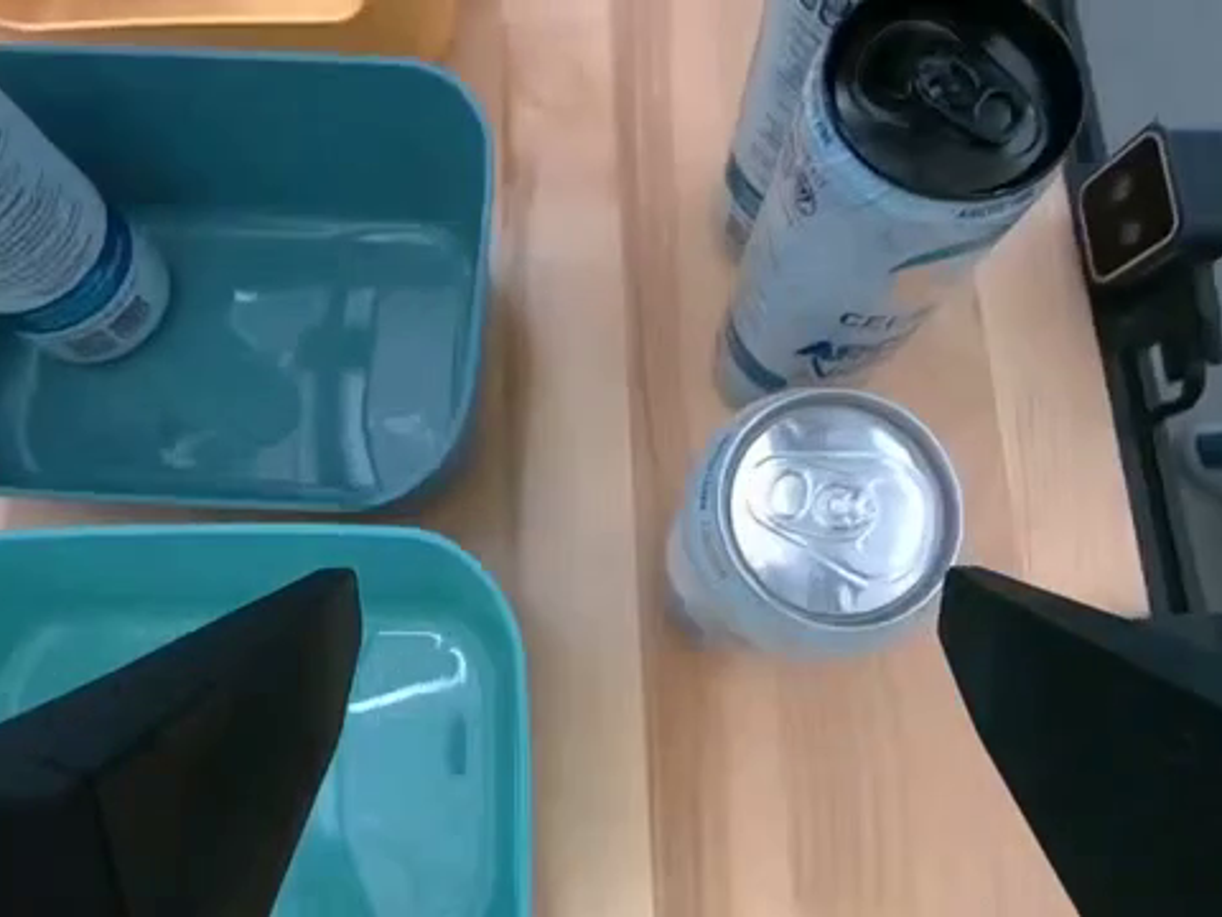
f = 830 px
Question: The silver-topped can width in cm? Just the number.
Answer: 6.0

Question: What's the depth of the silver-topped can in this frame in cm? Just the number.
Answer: 18.0

